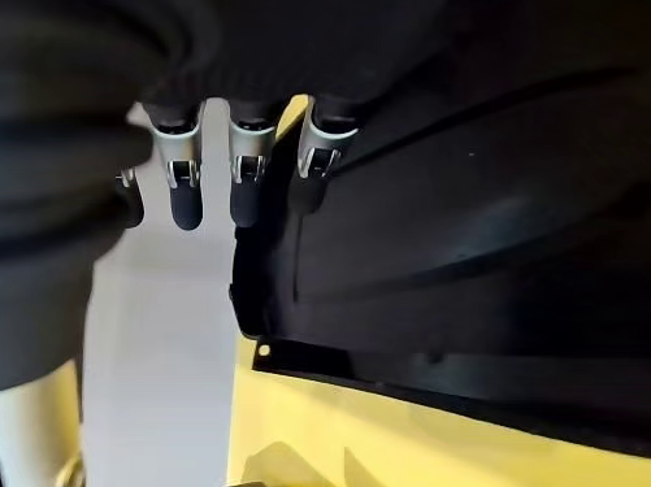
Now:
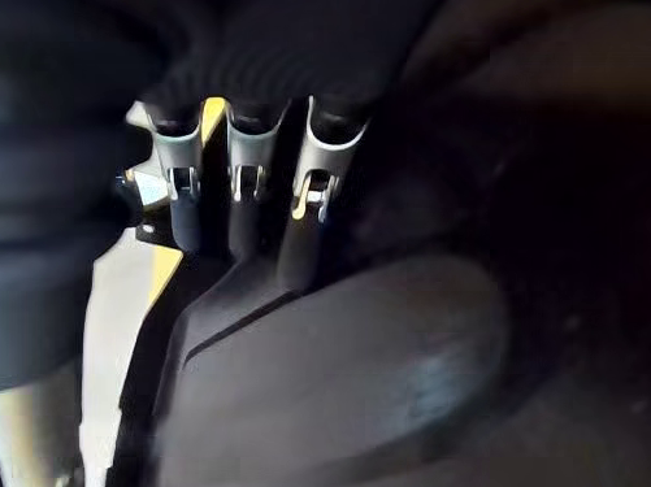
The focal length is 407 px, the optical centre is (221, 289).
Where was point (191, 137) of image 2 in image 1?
on the gripper
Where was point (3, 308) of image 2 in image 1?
on the gripper
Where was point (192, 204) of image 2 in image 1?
on the gripper
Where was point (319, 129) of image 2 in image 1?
on the gripper
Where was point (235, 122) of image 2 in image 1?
on the gripper
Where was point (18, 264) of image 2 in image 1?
on the gripper
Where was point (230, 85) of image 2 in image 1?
on the gripper
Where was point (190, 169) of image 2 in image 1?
on the gripper
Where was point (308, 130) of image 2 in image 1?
on the gripper
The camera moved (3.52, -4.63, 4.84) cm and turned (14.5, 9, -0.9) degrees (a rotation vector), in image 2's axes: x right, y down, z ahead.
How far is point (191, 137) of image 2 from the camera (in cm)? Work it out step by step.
Same point in image 1: it moves with the camera, so can't triangulate
Depth by eye: about 12.6 cm
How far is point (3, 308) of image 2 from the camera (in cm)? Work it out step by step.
Same point in image 1: it moves with the camera, so can't triangulate
Depth by eye: about 6.0 cm
